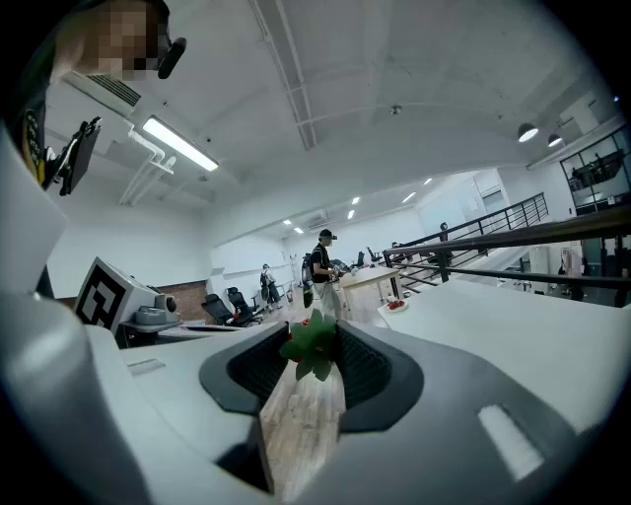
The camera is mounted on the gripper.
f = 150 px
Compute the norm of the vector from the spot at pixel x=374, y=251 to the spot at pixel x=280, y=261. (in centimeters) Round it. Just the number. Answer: 399
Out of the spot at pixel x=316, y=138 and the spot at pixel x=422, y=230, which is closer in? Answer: spot at pixel x=316, y=138
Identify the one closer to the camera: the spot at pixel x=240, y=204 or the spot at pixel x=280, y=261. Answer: spot at pixel x=240, y=204
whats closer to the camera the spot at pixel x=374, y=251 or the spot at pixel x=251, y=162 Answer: spot at pixel x=251, y=162
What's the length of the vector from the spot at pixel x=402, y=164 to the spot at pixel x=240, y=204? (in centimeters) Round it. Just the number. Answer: 355
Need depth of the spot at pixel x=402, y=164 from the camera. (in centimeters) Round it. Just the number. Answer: 255
